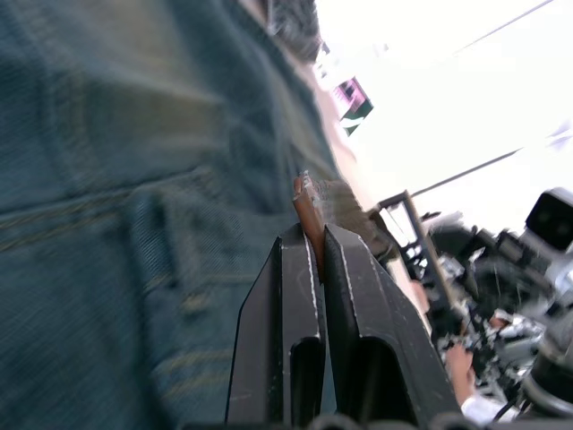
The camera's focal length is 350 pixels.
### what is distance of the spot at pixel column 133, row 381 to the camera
That's 11.5 centimeters.

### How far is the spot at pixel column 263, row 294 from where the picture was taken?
7.0 centimeters from the camera.

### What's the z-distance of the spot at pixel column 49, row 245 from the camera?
Roughly 10.6 centimeters from the viewpoint.

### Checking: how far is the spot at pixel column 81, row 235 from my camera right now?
The spot at pixel column 81, row 235 sits about 11.6 centimeters away.

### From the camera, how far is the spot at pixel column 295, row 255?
I'd say 7.8 centimeters.

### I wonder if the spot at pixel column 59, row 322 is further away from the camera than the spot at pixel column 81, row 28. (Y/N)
N

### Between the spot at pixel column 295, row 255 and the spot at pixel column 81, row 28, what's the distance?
15.3 centimeters

